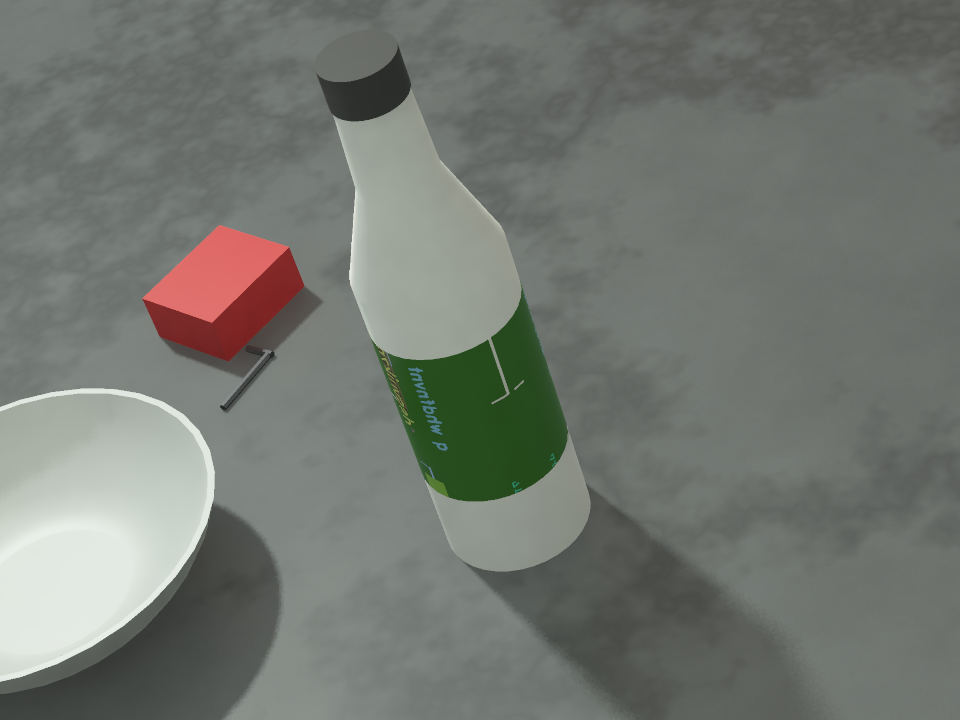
The distance from the camera to the hex key @ (250, 374) is 1117 millimeters.
Measured point to point, the block @ (223, 292) and the hex key @ (250, 374) are 42 millimeters apart.
The depth of the bottle @ (450, 324) is 905 millimeters.
Relative to the camera, the surface at (358, 348) sits at a depth of 1116 millimeters.
The distance from the camera to the block @ (223, 292) is 1132 millimeters.
The camera sees the surface at (536, 307) at a depth of 1105 millimeters.
Looking through the camera, the surface at (269, 268) is about 1138 millimeters away.
